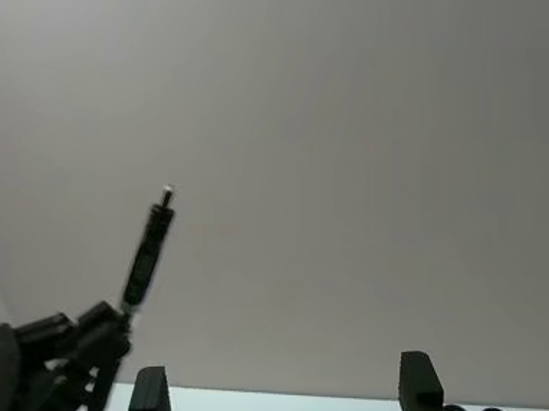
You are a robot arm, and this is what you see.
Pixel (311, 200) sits 58.2 centimetres from the camera.
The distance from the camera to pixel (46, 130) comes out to 75.0 centimetres.
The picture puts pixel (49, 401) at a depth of 26.2 centimetres.
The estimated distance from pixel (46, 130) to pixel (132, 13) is 23.6 centimetres.
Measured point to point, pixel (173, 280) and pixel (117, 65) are 28.1 centimetres apart.
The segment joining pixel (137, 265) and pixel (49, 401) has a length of 7.7 centimetres.
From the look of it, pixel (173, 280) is 74.2 centimetres from the camera.
